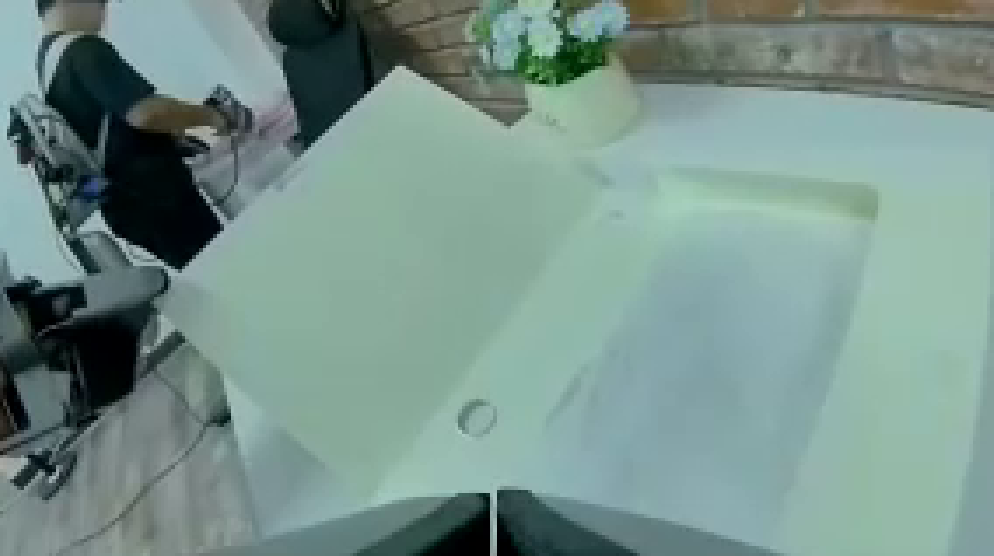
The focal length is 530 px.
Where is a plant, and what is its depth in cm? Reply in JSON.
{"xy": [540, 36], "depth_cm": 48.0}
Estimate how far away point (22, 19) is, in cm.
186.5
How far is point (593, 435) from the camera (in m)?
0.308
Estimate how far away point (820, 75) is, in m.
0.440
